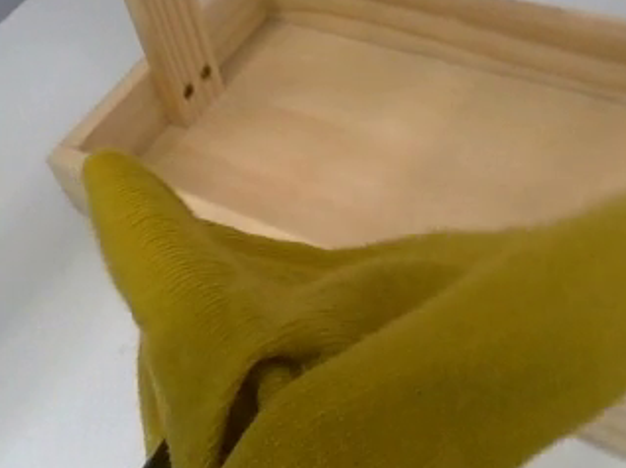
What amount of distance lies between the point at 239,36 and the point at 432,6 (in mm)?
148

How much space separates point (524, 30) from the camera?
51.1 centimetres

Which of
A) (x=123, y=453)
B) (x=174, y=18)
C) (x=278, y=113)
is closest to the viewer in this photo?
(x=123, y=453)

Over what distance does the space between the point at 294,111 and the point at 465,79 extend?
0.381 ft

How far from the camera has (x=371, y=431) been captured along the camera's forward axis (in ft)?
0.29

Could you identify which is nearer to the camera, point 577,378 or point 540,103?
point 577,378

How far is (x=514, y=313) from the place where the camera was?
9.9 cm

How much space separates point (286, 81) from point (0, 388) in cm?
29.4

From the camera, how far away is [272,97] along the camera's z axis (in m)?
0.57

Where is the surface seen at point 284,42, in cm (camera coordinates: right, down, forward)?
(-2.3, -14.4, 60.5)

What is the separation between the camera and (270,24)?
2.030ft

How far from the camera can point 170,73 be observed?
1.730 feet

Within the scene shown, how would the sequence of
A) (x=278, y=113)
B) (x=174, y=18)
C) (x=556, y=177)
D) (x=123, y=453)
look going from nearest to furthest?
1. (x=123, y=453)
2. (x=556, y=177)
3. (x=174, y=18)
4. (x=278, y=113)

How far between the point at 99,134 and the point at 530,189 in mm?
274

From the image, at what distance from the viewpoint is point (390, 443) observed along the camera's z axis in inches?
3.48

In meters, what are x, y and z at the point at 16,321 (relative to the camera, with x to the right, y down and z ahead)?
(-0.189, 0.055, 0.473)

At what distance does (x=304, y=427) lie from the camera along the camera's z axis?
3.37 inches

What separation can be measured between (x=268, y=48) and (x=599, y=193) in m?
0.27

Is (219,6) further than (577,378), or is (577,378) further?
(219,6)

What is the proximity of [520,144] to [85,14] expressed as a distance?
40.8cm

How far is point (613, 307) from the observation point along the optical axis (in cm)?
10.2

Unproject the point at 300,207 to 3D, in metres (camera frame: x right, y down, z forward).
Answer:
(-0.009, -0.016, 0.494)
